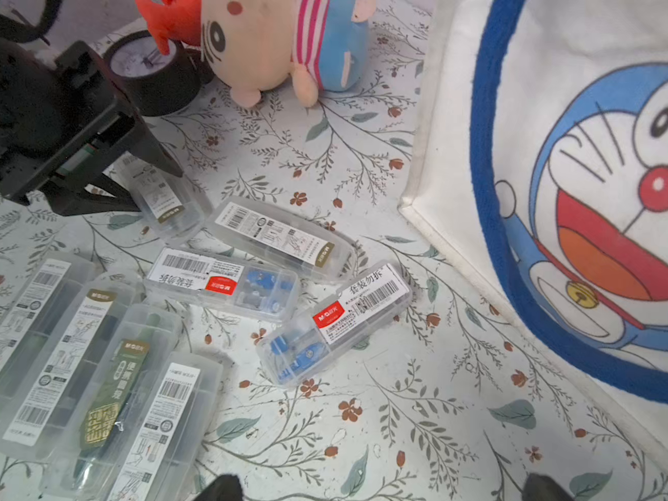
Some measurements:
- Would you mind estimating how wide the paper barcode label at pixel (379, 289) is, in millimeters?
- The true width of the paper barcode label at pixel (379, 289) is 30mm.
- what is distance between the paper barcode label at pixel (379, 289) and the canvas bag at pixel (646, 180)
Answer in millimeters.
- From the paper barcode label at pixel (379, 289) to the canvas bag at pixel (646, 180) it is 183mm.
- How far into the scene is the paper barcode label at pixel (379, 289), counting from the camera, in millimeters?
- The paper barcode label at pixel (379, 289) sits 283mm from the camera.
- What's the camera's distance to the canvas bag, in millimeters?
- The canvas bag is at a depth of 145mm.
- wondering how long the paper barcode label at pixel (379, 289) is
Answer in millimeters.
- In the real world, the longest dimension of the paper barcode label at pixel (379, 289) is about 77mm.
